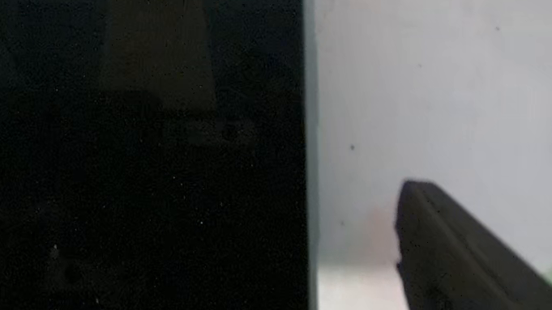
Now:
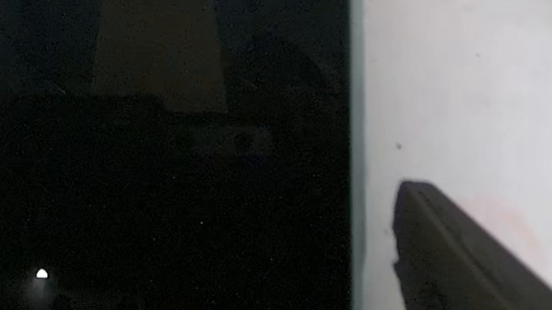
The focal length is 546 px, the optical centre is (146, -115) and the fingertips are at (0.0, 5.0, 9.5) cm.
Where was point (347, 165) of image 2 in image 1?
[304, 161]
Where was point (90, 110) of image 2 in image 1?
[91, 108]
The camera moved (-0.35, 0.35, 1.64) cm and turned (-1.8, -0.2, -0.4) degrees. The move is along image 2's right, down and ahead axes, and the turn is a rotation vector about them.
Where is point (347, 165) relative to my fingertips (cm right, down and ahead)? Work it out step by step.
Same point in image 1: (304, 161)
Lens distortion: small
Without the rotation = (304, 161) rotated by (1.8, 0.2, 0.4) degrees = (302, 141)
Shift in x = 302 - 347 = -45 px
Pixels from centre = 302 - 146 = 156 px
Depth = (focal length * move right - pixels from centre * move ahead) / shift = (546 * (-0.35) - 156 * 1.64) / (-45) = (-191.1 - 255.84) / (-45) = -446.94 / (-45) = 9.9 cm
Right of the camera ~ 3.7 cm
Down from the camera ~ 4.8 cm
Offset = (right, down, depth) - fingertips = (3.7, 4.8, 9.9) - (0.0, 5.0, 9.5) = (3.7, -0.2, 0.4) cm
Between the fingers? maybe
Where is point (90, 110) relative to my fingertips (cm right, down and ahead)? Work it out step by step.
Same point in image 1: (91, 108)
Lens distortion: small, but non-square pixels can throw off triangulation
Estimated depth ~ 9.8 cm
Right of the camera ~ -1.0 cm
Down from the camera ~ 3.8 cm
Offset = (right, down, depth) - fingertips = (-1.0, 3.8, 9.8) - (0.0, 5.0, 9.5) = (-1.0, -1.2, 0.3) cm
Between the fingers? maybe
